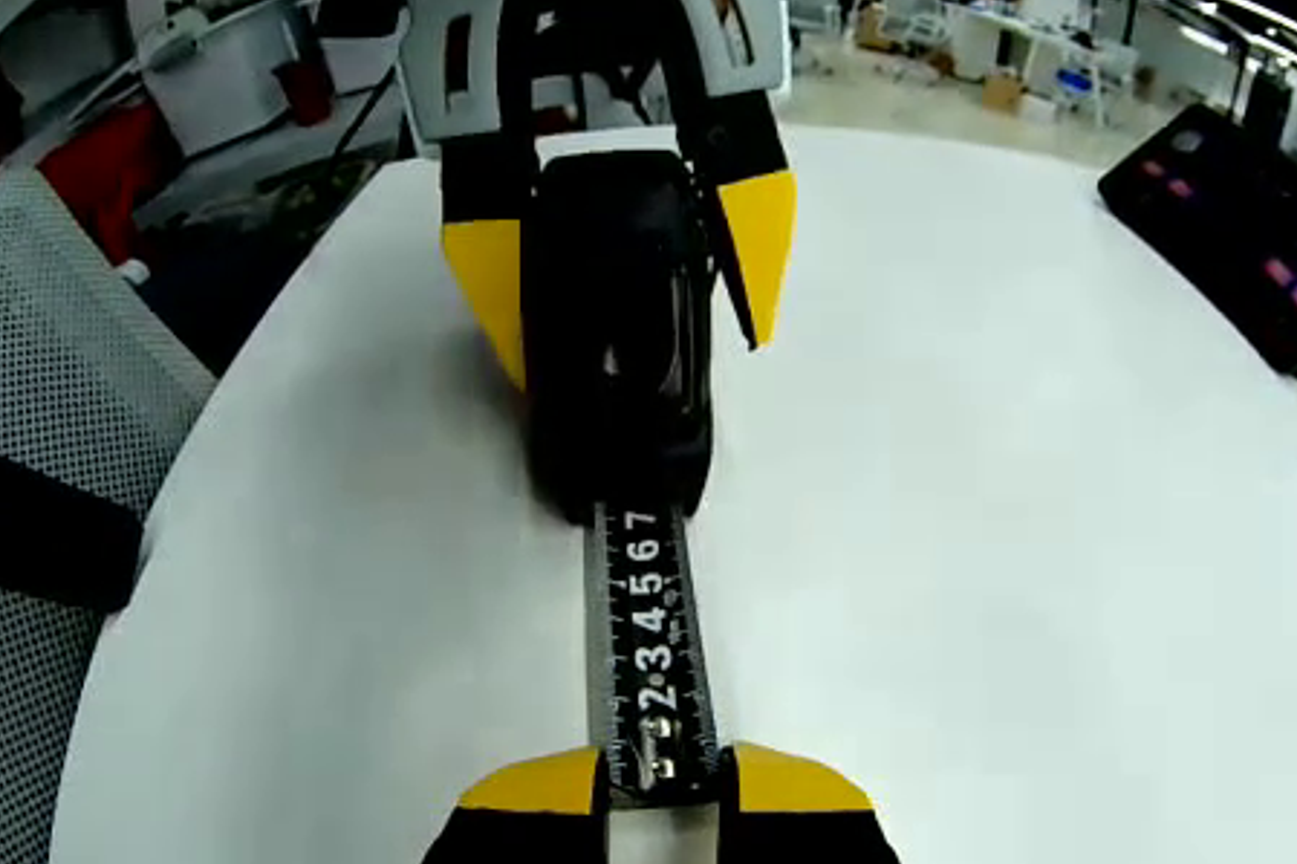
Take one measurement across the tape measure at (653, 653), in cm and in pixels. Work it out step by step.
Actual size ~ 2.5 cm
Endpoints: (589, 657), (699, 651)
Size in pixels = sqrt((699 - 589)**2 + (657 - 651)**2) = 110 px
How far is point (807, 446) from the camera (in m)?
0.195
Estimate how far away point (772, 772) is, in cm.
8.9
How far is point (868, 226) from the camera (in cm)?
30.4
